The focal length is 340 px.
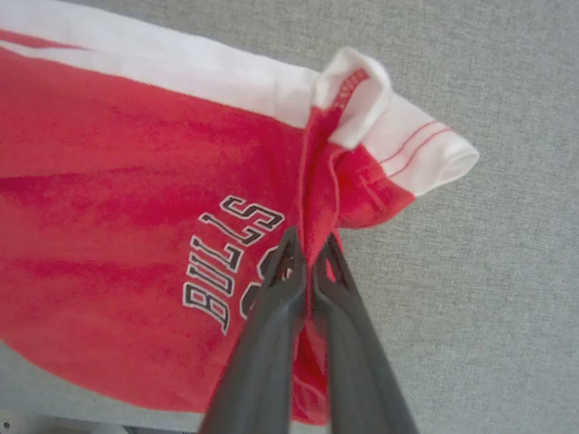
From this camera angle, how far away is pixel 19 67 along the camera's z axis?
0.13m

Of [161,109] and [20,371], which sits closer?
[161,109]

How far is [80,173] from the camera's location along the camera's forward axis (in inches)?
5.30

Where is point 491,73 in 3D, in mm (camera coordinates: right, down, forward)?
(95, -67, 155)

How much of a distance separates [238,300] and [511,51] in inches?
6.67

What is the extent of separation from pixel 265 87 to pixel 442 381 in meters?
0.17

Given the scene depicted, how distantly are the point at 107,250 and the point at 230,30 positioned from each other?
4.16 inches

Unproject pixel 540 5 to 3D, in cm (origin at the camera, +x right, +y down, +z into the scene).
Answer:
(12.1, -10.2, 15.5)

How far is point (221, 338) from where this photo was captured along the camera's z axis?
0.483 ft

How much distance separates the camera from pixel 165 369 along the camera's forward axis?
0.15 metres

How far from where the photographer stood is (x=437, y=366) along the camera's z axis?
175 mm

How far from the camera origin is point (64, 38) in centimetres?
13.1

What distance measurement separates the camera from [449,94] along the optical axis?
0.15 m

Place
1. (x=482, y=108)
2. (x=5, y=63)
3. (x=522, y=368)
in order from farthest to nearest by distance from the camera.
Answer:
(x=522, y=368) → (x=482, y=108) → (x=5, y=63)

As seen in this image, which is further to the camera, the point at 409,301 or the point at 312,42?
the point at 409,301

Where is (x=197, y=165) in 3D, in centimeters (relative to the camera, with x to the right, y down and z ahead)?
(-3.7, -2.0, 13.7)

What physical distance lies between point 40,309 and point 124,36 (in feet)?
0.39

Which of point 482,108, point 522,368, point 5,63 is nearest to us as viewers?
point 5,63

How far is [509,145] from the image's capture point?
0.16 meters

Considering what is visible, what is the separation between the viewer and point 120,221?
5.51 inches

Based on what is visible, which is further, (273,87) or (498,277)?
(498,277)

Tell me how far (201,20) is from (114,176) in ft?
0.25

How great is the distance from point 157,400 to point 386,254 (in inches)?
4.92
